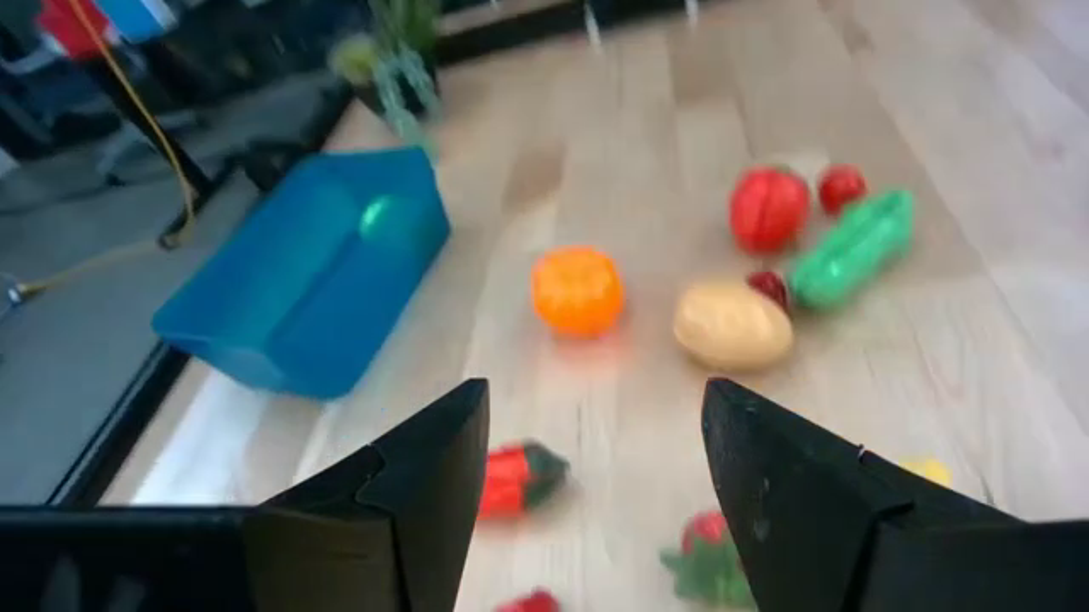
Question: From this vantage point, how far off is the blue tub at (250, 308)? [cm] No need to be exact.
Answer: 40 cm

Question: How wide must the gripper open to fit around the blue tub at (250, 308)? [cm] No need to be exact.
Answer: 19 cm

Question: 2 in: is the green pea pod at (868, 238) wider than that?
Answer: no

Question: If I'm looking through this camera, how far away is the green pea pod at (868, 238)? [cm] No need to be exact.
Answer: 27 cm

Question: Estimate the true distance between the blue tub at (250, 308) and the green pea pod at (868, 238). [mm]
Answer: 401 mm

